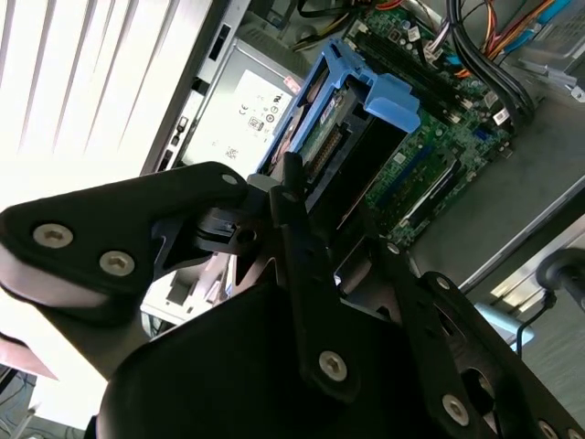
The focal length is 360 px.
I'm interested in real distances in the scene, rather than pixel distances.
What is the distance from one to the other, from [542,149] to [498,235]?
0.111 m

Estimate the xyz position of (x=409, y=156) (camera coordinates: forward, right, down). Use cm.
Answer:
(46.3, 15.0, -7.8)

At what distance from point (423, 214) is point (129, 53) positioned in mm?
429

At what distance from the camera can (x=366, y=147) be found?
13.0 cm

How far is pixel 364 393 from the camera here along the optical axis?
0.229ft

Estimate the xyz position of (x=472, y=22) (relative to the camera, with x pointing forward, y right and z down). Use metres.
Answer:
(0.397, 0.200, -0.216)

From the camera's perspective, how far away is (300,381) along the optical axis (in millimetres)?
65

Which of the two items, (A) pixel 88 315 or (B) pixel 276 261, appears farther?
(B) pixel 276 261

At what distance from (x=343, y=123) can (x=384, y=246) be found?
0.153ft

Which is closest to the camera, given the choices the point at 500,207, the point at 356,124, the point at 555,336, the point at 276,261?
the point at 276,261

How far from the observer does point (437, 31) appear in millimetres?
380

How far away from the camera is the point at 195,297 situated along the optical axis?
61.5 centimetres

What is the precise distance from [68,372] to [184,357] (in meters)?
0.024

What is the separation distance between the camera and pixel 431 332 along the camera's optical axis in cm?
8.7

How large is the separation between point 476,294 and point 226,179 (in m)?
0.354

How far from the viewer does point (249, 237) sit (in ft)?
0.374

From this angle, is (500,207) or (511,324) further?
(511,324)

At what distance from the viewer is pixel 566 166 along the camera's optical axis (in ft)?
1.153

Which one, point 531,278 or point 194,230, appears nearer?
point 194,230

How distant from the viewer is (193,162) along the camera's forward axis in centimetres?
32.5

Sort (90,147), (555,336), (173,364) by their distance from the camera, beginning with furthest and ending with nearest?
(555,336) > (90,147) > (173,364)

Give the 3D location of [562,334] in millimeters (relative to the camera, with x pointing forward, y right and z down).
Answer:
(1893, 1433, 618)

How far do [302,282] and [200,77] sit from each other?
0.242 m
